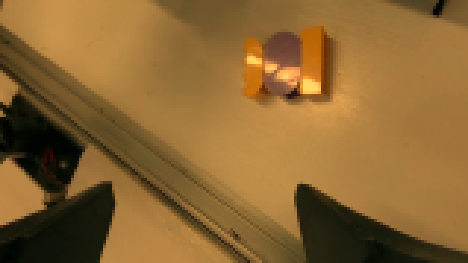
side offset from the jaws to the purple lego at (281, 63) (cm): 6.9 right
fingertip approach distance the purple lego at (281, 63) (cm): 18.5
